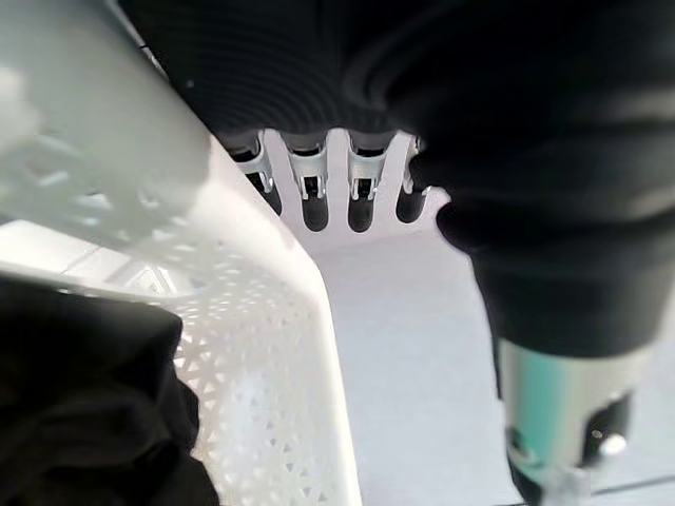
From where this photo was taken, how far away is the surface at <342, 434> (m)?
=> 0.183 m
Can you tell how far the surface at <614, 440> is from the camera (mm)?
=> 72 mm
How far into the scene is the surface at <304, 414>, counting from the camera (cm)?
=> 18.5 cm
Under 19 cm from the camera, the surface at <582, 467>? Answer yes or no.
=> yes
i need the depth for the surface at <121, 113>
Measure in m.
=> 0.060 m
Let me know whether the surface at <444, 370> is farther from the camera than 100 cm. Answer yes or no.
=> no
